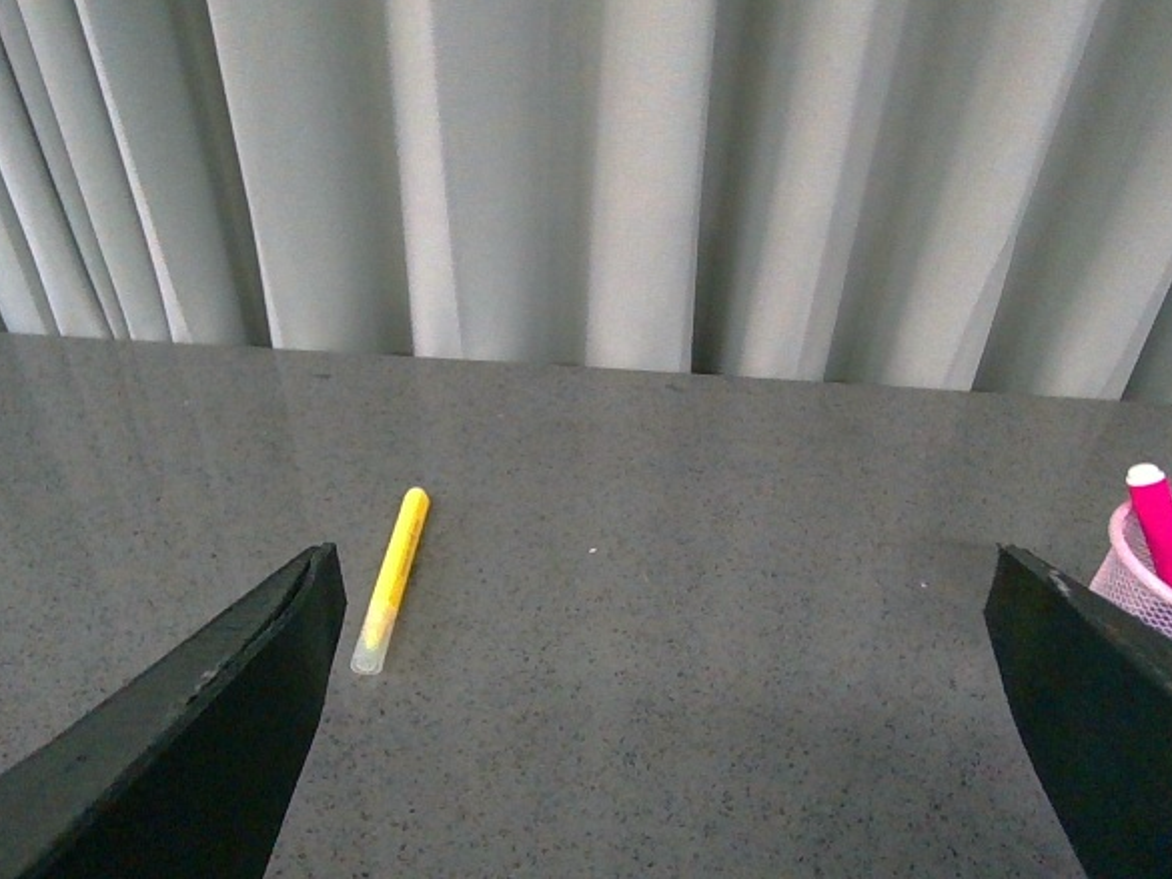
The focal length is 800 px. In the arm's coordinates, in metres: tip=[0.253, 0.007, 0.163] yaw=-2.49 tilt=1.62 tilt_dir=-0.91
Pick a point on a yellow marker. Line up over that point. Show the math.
Yellow marker: pixel (387, 579)
Going straight down, the gripper lands: below the image
Offset right in the image ≈ -0.109 m
Offset up in the image ≈ 0.261 m
Image right, in the arm's axes = (cos(yaw), sin(yaw)) = (cos(-2.49), sin(-2.49)) = (-0.795, -0.606)
Image up, in the arm's axes = (-sin(yaw), cos(yaw)) = (0.606, -0.795)
Move = offset right × image right + offset up × image up = -0.109 × (-0.795, -0.606) + 0.261 × (0.606, -0.795) = (0.245, -0.141) m
Target = tip + move = (0.253, 0.007) + (0.245, -0.141) = (0.498, -0.134) m
Distance to move = √(0.245² + (-0.141)²) = 0.283 m
Lined up before moving (within 0.02 m)? 0.283 ≥ 0.02, so no
